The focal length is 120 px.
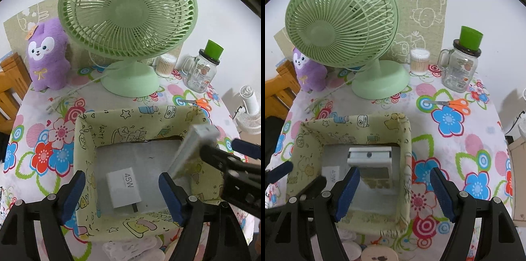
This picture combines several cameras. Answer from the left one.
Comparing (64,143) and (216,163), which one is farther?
(64,143)

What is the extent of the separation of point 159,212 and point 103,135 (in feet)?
0.515

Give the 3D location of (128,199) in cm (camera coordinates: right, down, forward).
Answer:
(-0.2, 10.0, 15.9)

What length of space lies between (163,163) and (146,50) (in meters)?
0.209

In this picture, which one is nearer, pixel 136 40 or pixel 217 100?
pixel 136 40

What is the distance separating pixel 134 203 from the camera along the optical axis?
0.180 m

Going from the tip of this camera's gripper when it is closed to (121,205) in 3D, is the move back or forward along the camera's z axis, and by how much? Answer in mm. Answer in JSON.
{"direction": "forward", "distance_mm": 28}

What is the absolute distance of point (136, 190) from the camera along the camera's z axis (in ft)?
0.550

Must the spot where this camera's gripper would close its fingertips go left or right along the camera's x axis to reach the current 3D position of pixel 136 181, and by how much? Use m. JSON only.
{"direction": "right", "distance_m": 0.022}

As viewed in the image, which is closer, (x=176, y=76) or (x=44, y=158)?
(x=44, y=158)

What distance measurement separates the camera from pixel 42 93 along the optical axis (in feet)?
0.972

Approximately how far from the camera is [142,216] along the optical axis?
14.7 centimetres

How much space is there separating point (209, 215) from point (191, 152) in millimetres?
84

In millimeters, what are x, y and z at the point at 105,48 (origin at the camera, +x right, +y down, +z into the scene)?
(-41, -146, 181)

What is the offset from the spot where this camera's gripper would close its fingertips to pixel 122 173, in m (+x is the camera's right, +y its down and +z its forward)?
(-0.001, 0.019, 0.051)

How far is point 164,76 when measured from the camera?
380 millimetres

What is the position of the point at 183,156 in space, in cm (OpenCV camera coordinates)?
(6.9, 3.2, 14.5)

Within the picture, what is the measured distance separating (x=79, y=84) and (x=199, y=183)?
0.380 metres

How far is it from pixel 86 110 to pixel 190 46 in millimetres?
439

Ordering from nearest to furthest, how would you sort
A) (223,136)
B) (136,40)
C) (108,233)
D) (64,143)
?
(108,233) → (136,40) → (64,143) → (223,136)

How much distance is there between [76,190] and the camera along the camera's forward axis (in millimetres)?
80

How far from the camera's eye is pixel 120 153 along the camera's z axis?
0.731 ft

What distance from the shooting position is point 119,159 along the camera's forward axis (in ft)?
0.712

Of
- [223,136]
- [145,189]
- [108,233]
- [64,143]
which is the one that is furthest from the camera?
[223,136]

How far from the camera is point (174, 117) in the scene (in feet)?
0.597

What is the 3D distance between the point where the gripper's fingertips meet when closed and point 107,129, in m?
0.073

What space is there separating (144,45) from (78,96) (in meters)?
0.213
